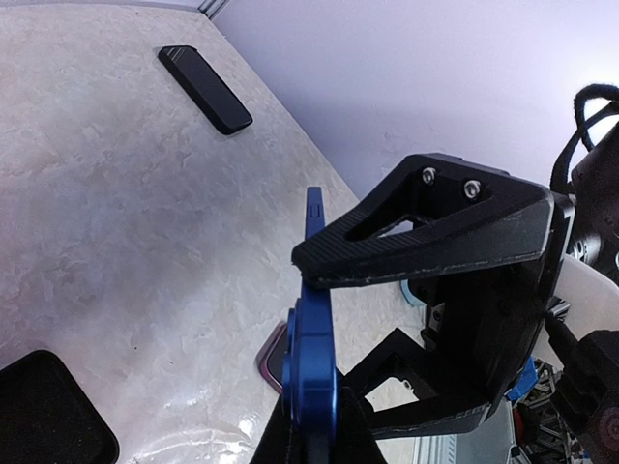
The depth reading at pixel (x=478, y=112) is 0.562 meters.
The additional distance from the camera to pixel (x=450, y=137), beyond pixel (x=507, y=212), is 0.515 meters.
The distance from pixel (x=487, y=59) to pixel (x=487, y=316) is 0.576 meters.
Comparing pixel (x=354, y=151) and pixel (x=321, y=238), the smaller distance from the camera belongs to pixel (x=321, y=238).
